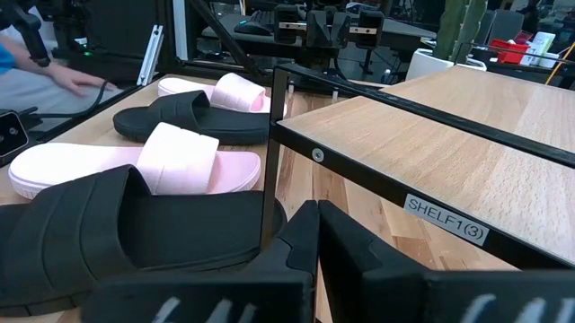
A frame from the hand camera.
[request] From this vantage point, how far off is point (195,182) in cm? Answer in a sentence.
[reply] It's 29.2 cm away.
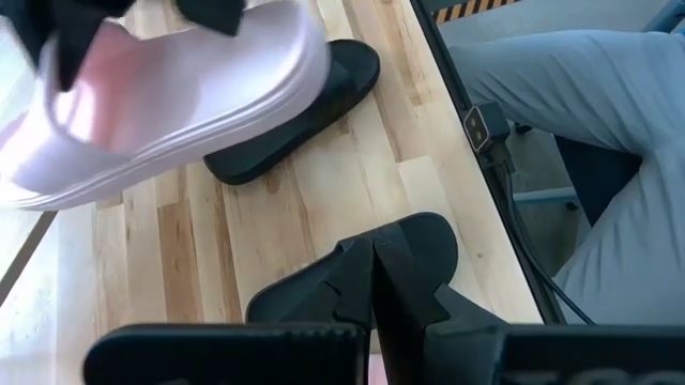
[request] From this vantage point, how far off is point (606,129) in cm? Answer in a sentence.
[reply] It's 59.5 cm away.
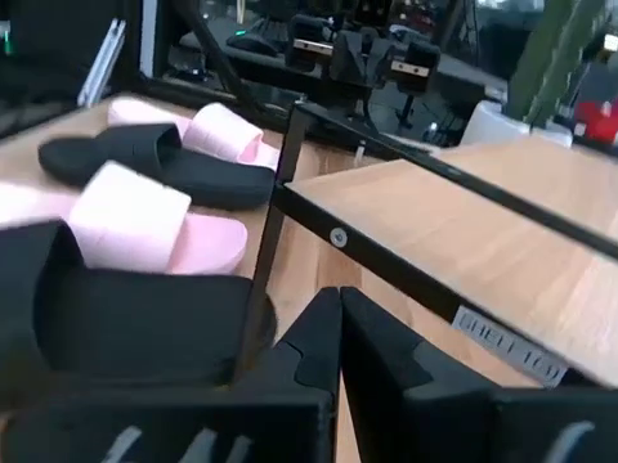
[request] From this vantage point, how far off is point (425,274) in cm? Answer in a sentence.
[reply] It's 14.5 cm away.
